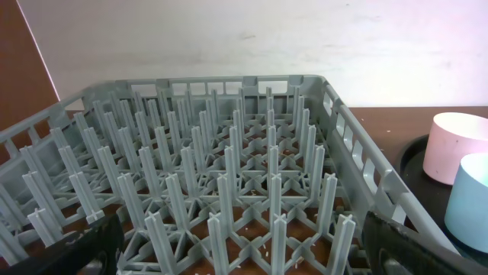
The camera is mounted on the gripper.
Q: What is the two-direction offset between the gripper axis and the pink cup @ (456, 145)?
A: right 27.3 cm and down 7.5 cm
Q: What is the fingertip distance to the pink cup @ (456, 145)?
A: 35.2 cm
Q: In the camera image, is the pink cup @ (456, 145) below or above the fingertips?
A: above
